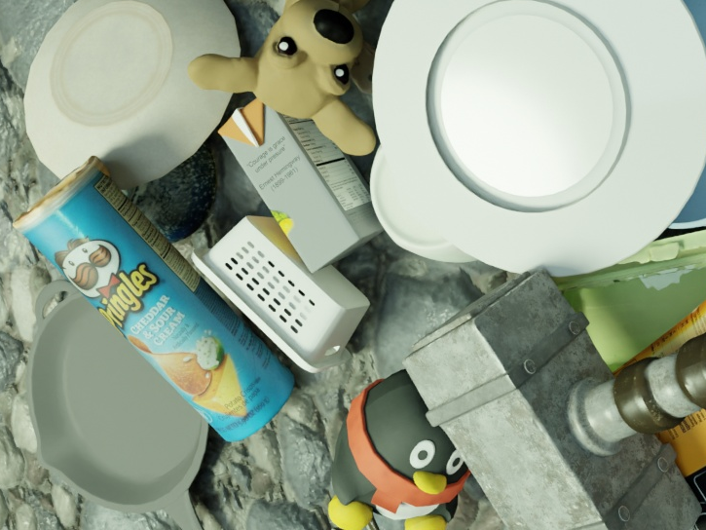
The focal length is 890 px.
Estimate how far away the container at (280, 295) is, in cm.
66.2
